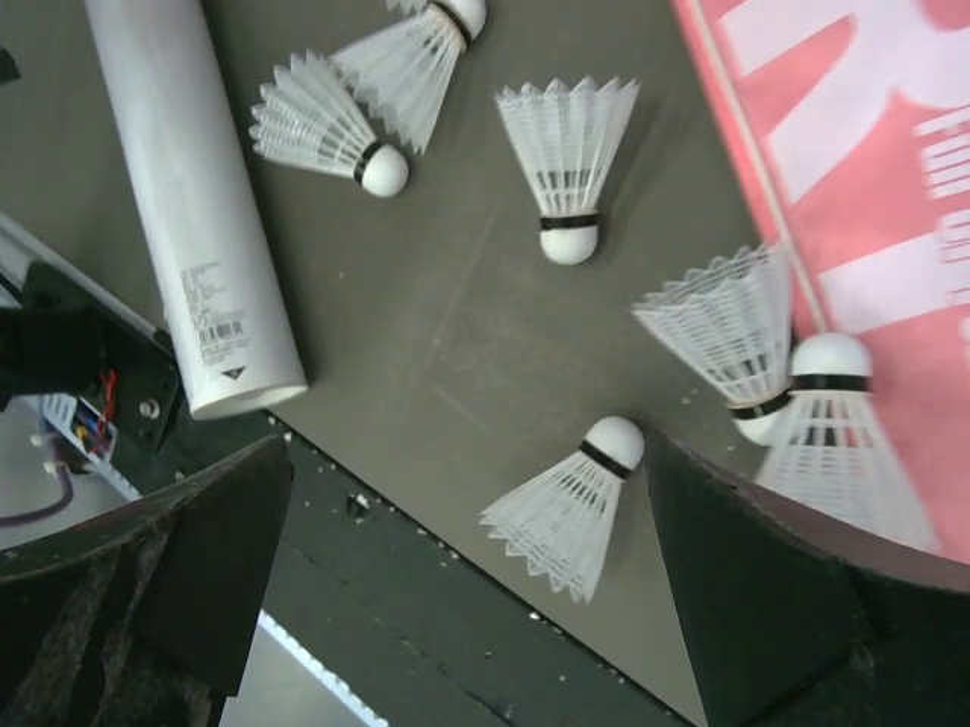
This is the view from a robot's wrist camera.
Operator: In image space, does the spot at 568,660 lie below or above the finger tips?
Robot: Below
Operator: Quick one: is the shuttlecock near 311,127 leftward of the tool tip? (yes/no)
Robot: Yes
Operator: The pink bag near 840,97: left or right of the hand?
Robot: Right
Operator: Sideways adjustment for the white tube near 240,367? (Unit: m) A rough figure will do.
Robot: Left: 0.13 m
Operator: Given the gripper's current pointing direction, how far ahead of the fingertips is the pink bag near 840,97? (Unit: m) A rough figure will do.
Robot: 0.15 m
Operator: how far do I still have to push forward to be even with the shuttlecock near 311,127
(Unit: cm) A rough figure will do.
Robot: 21 cm
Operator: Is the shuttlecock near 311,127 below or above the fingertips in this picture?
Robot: Above
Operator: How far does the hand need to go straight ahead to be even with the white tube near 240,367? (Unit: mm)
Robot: 124 mm
